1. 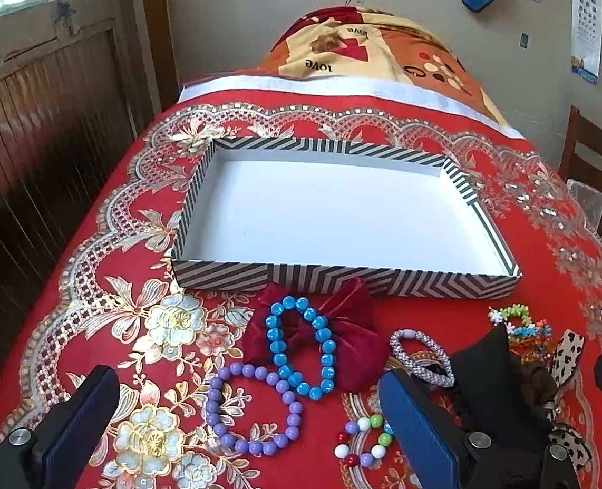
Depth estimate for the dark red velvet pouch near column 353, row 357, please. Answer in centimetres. 21.8cm
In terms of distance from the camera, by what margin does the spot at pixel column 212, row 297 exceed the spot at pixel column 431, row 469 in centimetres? 19.7cm
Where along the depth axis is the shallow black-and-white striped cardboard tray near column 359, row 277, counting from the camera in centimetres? 23.7cm
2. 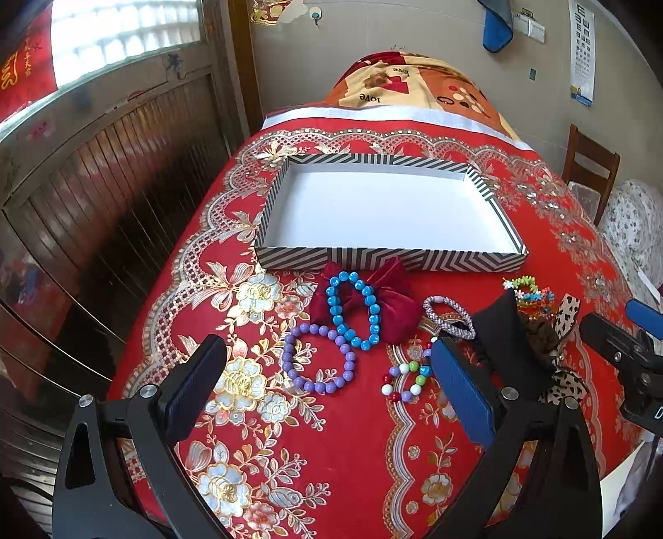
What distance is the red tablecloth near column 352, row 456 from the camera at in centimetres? 16.6cm
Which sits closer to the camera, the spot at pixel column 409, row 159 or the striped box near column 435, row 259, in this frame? The striped box near column 435, row 259
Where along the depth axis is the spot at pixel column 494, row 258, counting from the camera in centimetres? 25.2cm
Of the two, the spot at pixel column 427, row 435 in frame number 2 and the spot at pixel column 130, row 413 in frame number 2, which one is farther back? The spot at pixel column 427, row 435 in frame number 2
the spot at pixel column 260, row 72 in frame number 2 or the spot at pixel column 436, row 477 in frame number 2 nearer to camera The spot at pixel column 436, row 477 in frame number 2
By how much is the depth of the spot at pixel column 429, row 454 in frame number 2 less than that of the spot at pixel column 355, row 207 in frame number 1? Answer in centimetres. 20.7cm
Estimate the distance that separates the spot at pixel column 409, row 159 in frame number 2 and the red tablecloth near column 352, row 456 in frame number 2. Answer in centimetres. 42.6cm
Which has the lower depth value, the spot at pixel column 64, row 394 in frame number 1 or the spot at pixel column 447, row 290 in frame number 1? The spot at pixel column 64, row 394 in frame number 1
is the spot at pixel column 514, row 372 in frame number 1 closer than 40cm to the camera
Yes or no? Yes
